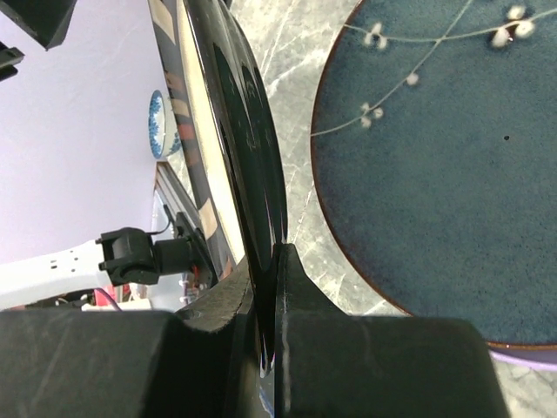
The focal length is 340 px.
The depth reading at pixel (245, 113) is 104 mm.
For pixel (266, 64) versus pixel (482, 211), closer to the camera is pixel (482, 211).
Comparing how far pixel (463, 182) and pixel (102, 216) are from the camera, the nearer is pixel (463, 182).
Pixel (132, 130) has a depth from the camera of 741 mm.
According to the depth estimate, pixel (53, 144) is 681 mm from the camera.
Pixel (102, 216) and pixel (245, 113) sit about 831 mm from each other.
